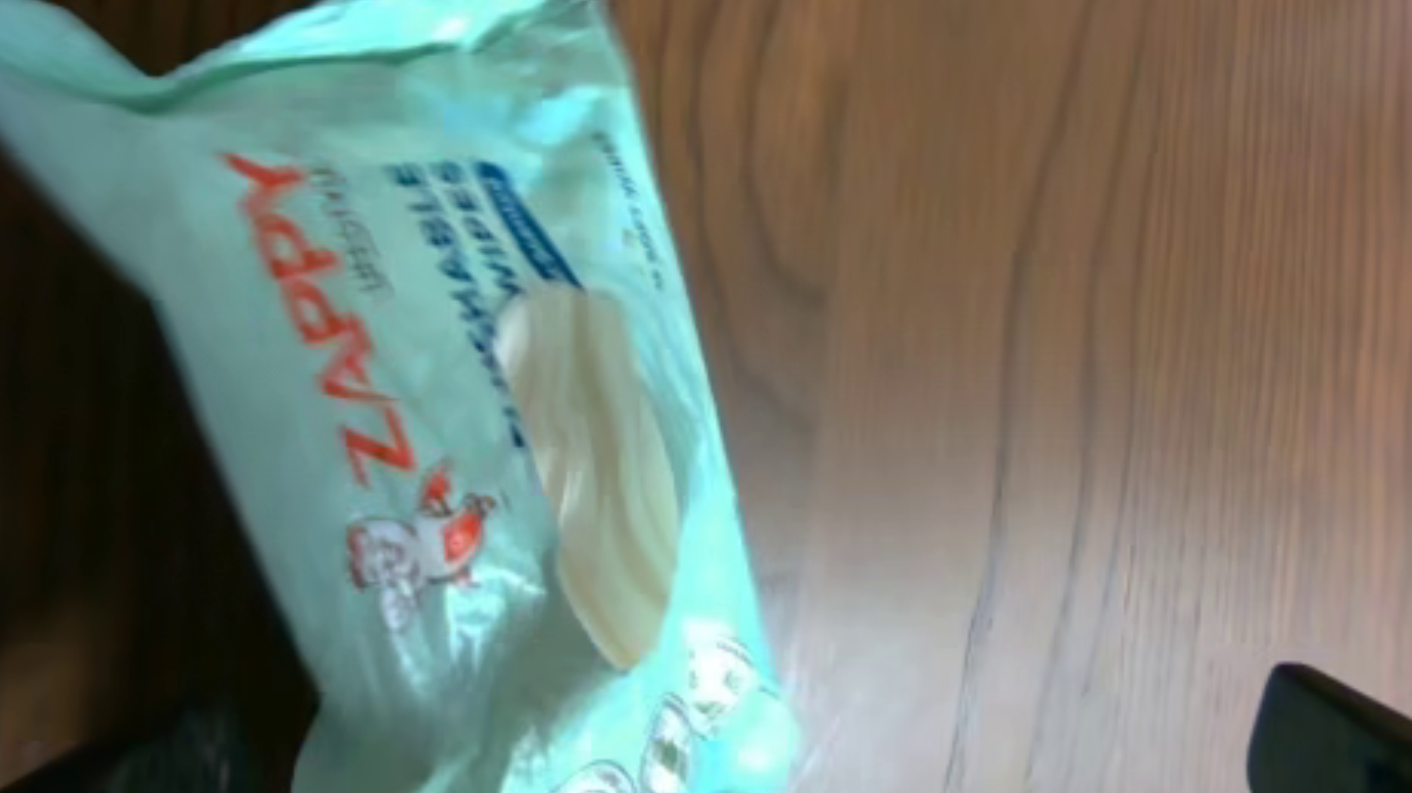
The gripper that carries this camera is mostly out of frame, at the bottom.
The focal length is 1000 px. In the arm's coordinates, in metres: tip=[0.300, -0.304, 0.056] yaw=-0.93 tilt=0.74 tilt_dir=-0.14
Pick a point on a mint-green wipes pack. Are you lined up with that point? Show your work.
Mint-green wipes pack: pixel (479, 384)
Spot straight below the gripper: (623, 720)
Gap right in the image ≈ -0.018 m
Gap up in the image ≈ 0.037 m
Image right, in the arm's axes = (cos(yaw), sin(yaw)) = (cos(-0.93), sin(-0.93)) = (0.598, -0.802)
Image up, in the arm's axes = (-sin(yaw), cos(yaw)) = (0.802, 0.598)
Move = gap right × image right + gap up × image up = -0.018 × (0.598, -0.802) + 0.037 × (0.802, 0.598) = (0.019, 0.037) m
New position = tip + move = (0.300, -0.304) + (0.019, 0.037) = (0.319, -0.267) m
Distance to move = √(0.019² + 0.037²) = 0.042 m
Lined up (within 0.02 m)? 0.042 ≥ 0.02, so no
